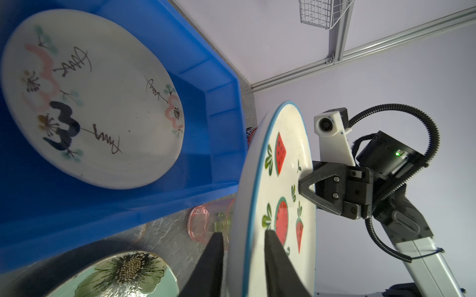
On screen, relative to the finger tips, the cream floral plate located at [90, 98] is higher.
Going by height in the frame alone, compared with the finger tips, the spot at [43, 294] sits lower.
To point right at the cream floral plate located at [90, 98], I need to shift 16.9 cm left and 4.8 cm up.
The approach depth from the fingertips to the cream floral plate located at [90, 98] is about 13.3 cm.
